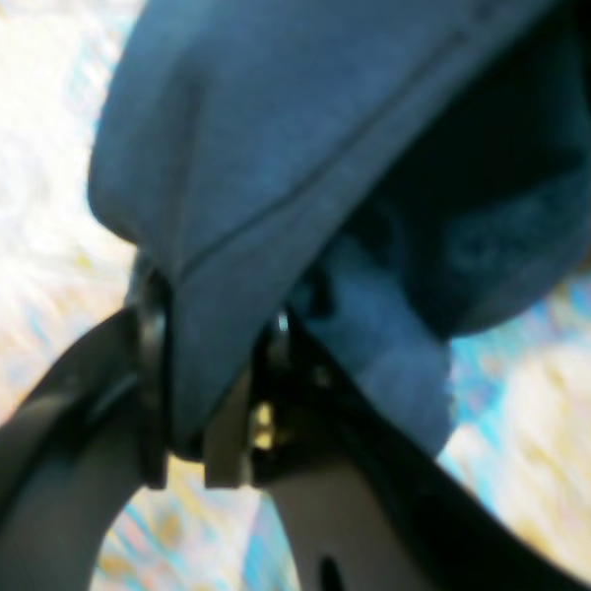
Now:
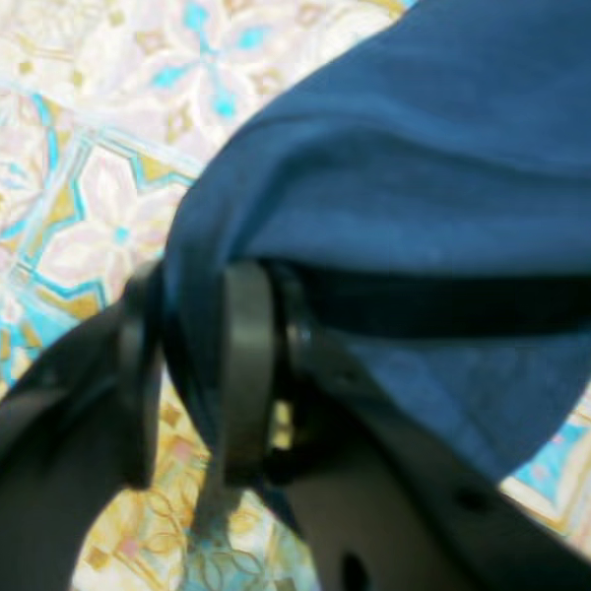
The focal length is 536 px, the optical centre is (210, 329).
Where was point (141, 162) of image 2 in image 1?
hidden
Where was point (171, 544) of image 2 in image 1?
out of view
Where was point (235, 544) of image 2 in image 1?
out of view
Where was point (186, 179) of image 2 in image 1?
hidden
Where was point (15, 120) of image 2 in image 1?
out of view
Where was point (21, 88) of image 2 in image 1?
out of view
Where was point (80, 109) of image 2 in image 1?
out of view
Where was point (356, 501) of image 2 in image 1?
on the gripper
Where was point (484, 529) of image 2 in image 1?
on the gripper
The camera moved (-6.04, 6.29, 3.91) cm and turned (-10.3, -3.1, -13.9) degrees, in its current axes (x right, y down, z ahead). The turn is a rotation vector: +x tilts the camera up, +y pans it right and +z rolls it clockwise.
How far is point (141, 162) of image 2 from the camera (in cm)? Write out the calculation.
Same point in image 1: hidden, so can't triangulate
Estimated depth ≈ 24.1 cm
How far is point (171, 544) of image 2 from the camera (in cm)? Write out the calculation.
Same point in image 1: out of view, so can't triangulate
Estimated depth ≈ 21.3 cm
